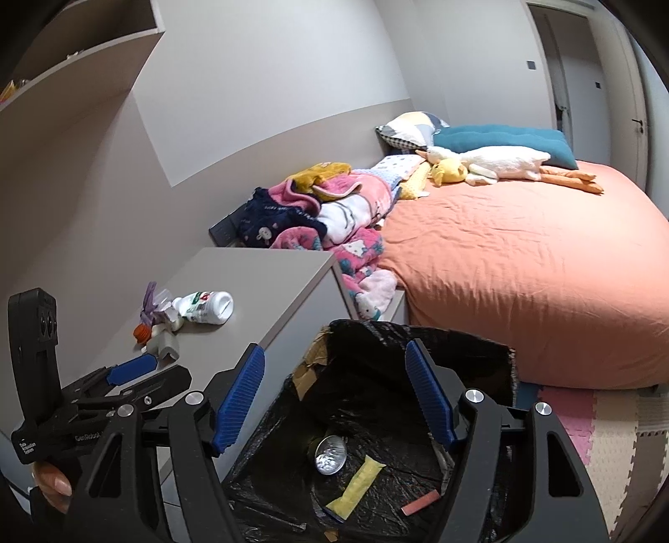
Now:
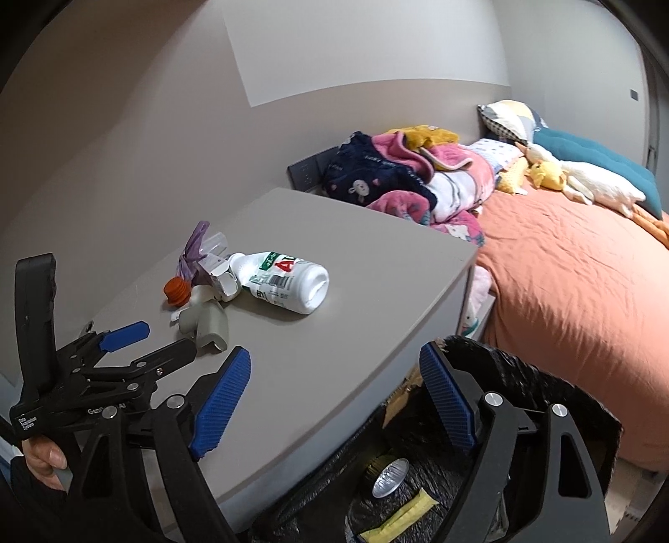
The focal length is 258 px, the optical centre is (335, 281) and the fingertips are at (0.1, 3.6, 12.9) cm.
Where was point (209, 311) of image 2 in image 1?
[164, 335]
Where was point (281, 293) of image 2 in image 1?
[203, 313]
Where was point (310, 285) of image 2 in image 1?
[219, 304]
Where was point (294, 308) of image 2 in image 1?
[213, 321]
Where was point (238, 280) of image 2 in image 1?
[179, 313]
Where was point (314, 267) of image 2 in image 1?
[220, 293]
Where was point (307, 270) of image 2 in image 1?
[215, 296]
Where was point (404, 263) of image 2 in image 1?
[280, 279]
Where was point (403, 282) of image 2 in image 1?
[278, 290]
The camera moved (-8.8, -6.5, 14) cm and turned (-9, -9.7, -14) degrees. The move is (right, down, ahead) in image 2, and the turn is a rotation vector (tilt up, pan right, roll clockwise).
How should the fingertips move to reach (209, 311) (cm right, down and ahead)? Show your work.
Same point in image 1: (164, 335)
Lens distortion: significant, but it mostly cancels in the depth
Corrected for the turn = (164, 335) rotated by (9, 9.7, 14) degrees = (219, 258)
Shift in y = 258 − 311 = -53 px
Pixels from centre = 258 − 281 = -23 px
Depth = (focal length × move down − pixels from centre × move ahead) ÷ shift = (258 × (-6.5) − (-23) × 14) ÷ (-53) = (-1677 − (-322)) ÷ (-53) = -1355 ÷ (-53) = 25.6 cm
Right of the camera ≈ -13.6 cm
Down from the camera ≈ 3.3 cm
Offset = (right, down, depth) − fingertips = (-13.6, 3.3, 25.6) − (0.1, 3.6, 12.9) = (-13.7, -0.3, 12.7) cm
Would the fingertips close on that exact spot? no
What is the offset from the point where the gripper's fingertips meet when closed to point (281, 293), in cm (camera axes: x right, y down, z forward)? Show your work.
Same point in image 1: (203, 313)
Lens distortion: significant, but it mostly cancels in the depth
Corrected for the turn = (203, 313) rotated by (9, 9.7, 14) degrees = (255, 246)
Shift in y = 246 − 293 = -47 px
Pixels from centre = 246 − 281 = -35 px
Depth = (focal length × move down − pixels from centre × move ahead) ÷ shift = (258 × (-6.5) − (-35) × 14) ÷ (-47) = (-1677 − (-490)) ÷ (-47) = -1187 ÷ (-47) = 25.3 cm
Right of the camera = (x − centre x) × depth ÷ focal length = (281 − 335) × 25.3 ÷ 258 = -5.3 cm
Down from the camera = (y − centre y) × depth ÷ focal length = (293 − 281) × 25.3 ÷ 258 = 1.2 cm
Offset = (right, down, depth) − fingertips = (-5.3, 1.2, 25.3) − (0.1, 3.6, 12.9) = (-5.4, -2.4, 12.4) cm
Would the fingertips close on that exact spot? no
